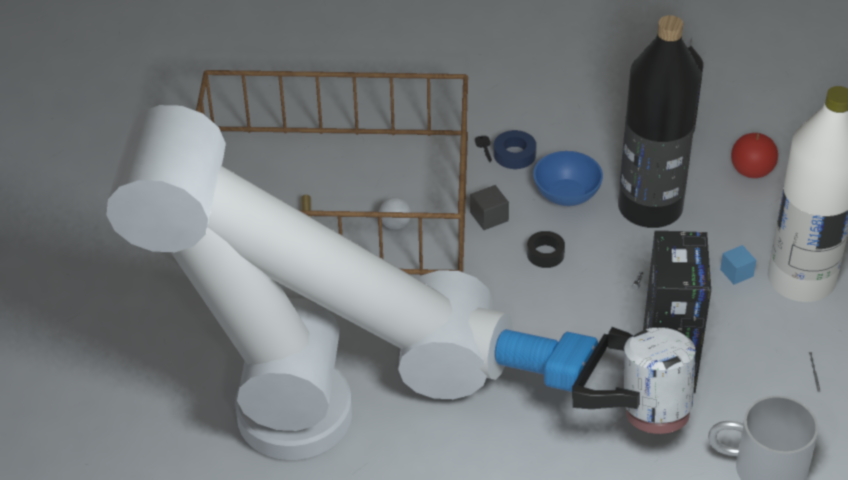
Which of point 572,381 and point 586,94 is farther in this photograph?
point 586,94

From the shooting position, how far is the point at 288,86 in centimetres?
251.5

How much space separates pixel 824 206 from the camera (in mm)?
2086

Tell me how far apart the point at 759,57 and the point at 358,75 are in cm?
61.2

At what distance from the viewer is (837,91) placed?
6.628 ft

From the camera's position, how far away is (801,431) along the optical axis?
201.4cm

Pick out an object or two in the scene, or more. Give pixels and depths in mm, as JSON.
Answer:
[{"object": "bottle", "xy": [659, 129], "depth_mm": 2179}]

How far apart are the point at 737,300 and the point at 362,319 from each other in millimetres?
525

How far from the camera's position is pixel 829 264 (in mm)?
2165

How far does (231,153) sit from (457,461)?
61.8cm

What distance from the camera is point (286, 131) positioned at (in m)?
2.440

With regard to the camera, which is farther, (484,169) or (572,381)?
(484,169)

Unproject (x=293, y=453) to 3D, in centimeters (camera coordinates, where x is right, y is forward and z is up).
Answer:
(-15.3, 203.2, -25.0)

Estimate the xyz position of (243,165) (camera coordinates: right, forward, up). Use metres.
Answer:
(-0.250, 2.400, 0.103)

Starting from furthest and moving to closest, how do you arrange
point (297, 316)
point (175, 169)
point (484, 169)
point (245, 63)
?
point (245, 63) → point (484, 169) → point (297, 316) → point (175, 169)

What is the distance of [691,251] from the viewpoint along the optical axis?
6.614ft

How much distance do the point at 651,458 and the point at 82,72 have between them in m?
1.047

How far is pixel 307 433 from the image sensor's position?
79.88 inches
